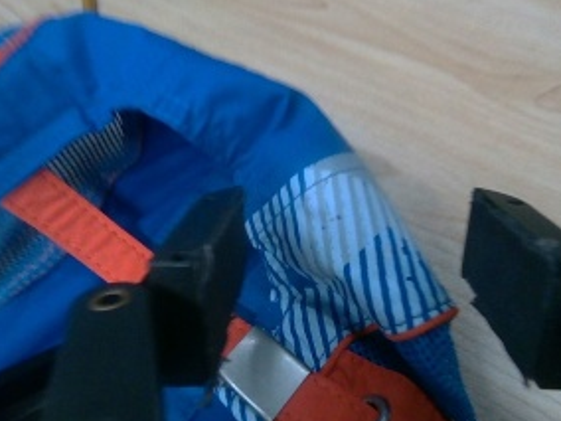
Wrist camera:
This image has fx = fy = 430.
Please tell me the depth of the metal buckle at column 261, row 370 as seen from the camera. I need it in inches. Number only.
4.3
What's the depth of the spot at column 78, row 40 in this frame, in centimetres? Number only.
12.0
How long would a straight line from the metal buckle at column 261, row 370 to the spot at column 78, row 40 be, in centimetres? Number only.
10.1
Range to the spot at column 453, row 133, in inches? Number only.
6.0
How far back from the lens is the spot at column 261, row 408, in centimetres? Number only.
10.4
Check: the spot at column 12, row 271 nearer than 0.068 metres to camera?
No.
